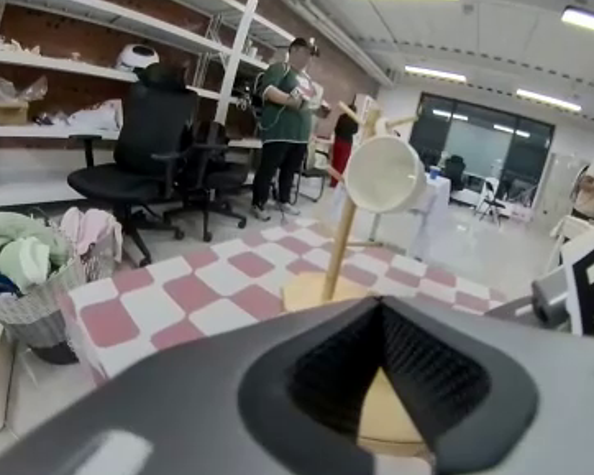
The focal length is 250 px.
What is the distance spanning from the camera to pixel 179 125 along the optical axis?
4.801 feet

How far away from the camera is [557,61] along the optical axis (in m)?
1.498

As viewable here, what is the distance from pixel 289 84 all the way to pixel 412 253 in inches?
63.32

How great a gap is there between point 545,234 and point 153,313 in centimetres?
552.3

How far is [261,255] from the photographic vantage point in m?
0.553

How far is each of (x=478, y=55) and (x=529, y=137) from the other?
6.669 feet

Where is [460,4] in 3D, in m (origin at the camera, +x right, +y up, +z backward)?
(1.612, 2.483, -1.502)

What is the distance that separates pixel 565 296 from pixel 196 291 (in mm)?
448

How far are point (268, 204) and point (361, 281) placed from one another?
2.146 meters

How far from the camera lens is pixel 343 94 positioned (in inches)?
156.16

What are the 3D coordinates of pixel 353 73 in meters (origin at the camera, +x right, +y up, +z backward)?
(0.927, 3.061, -3.900)

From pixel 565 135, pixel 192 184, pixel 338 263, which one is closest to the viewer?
pixel 338 263

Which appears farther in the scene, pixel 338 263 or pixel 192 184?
pixel 192 184

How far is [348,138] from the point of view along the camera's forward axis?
10.578ft

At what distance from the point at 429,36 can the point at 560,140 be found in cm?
330.9

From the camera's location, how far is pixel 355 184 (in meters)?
0.309

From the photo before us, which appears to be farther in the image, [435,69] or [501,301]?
[435,69]

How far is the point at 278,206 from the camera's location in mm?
2548

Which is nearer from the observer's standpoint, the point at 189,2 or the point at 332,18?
the point at 189,2

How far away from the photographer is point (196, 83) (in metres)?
2.200

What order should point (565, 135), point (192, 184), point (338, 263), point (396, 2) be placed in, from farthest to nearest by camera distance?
point (565, 135) → point (396, 2) → point (192, 184) → point (338, 263)

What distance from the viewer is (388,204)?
0.955 feet

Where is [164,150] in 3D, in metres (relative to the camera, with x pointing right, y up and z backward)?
(-0.841, 0.495, -1.474)
